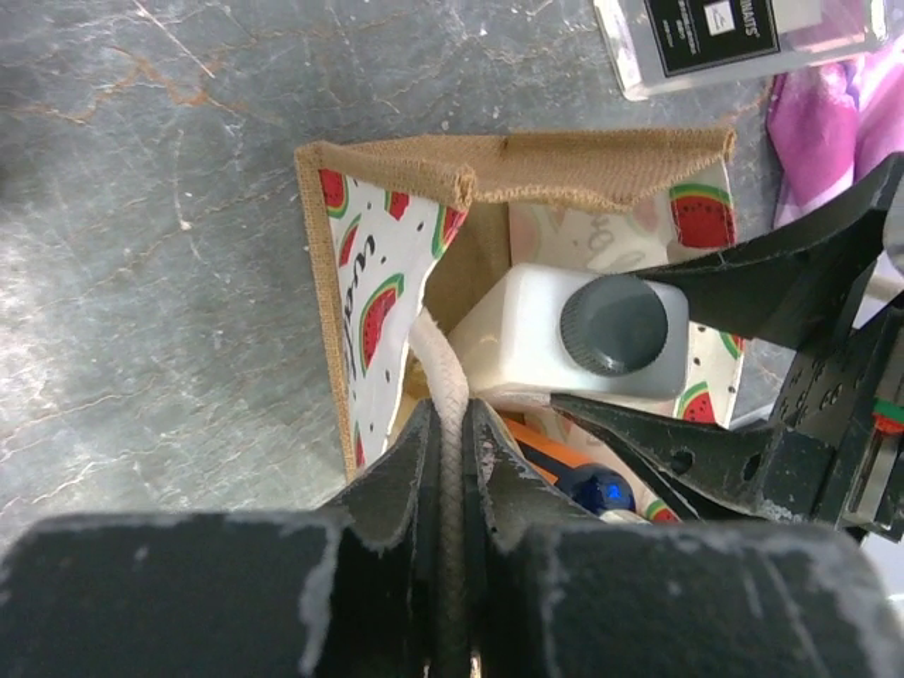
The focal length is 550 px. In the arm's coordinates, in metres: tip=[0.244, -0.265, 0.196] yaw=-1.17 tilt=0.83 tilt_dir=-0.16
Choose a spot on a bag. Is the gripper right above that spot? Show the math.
Bag: pixel (413, 218)
Going straight down, the gripper lands at: (389, 373)
Error right in the picture ≈ 0.008 m
Error up in the picture ≈ 0.051 m
Picture right, in the arm's axes = (cos(yaw), sin(yaw)) = (cos(-1.17), sin(-1.17)) = (0.390, -0.921)
Picture up, in the arm's axes = (-sin(yaw), cos(yaw)) = (0.921, 0.390)
Move = error right · picture right + error up · picture up = 0.008 · (0.390, -0.921) + 0.051 · (0.921, 0.390) = (0.050, 0.013) m
New position = tip + move = (0.244, -0.265) + (0.050, 0.013) = (0.294, -0.252) m
Distance to move = √(0.050² + 0.013²) = 0.052 m
Lined up (within 0.02 m)? 0.052 ≥ 0.02, so no
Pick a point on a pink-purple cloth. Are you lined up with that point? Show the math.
Pink-purple cloth: pixel (836, 113)
Going straight down, the gripper lands at: (389, 373)
Error right in the picture ≈ 0.399 m
Error up in the picture ≈ 0.129 m
Picture right, in the arm's axes = (cos(yaw), sin(yaw)) = (cos(-1.17), sin(-1.17)) = (0.390, -0.921)
Picture up, in the arm's axes = (-sin(yaw), cos(yaw)) = (0.921, 0.390)
Move = error right · picture right + error up · picture up = 0.399 · (0.390, -0.921) + 0.129 · (0.921, 0.390) = (0.274, -0.317) m
New position = tip + move = (0.244, -0.265) + (0.274, -0.317) = (0.518, -0.582) m
Distance to move = √(0.274² + (-0.317)²) = 0.419 m
Lined up (within 0.02 m)? 0.419 ≥ 0.02, so no
